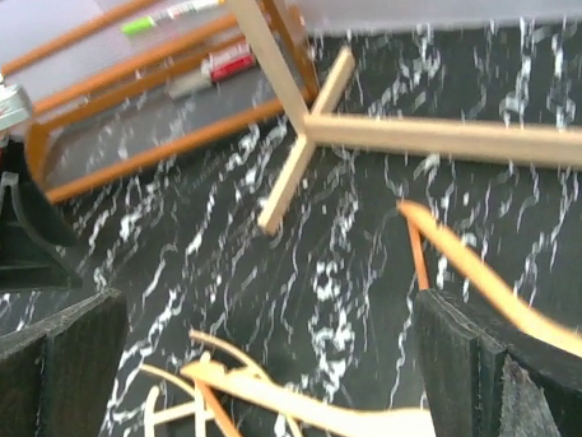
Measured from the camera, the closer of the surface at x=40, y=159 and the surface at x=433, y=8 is the surface at x=433, y=8.
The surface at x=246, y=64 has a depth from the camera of seventy-five centimetres.
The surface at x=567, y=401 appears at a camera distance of seven centimetres.
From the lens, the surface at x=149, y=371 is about fifty-five centimetres away.
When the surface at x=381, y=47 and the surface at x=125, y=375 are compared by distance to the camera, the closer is the surface at x=125, y=375.
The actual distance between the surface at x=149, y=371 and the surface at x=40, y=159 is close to forty-six centimetres.
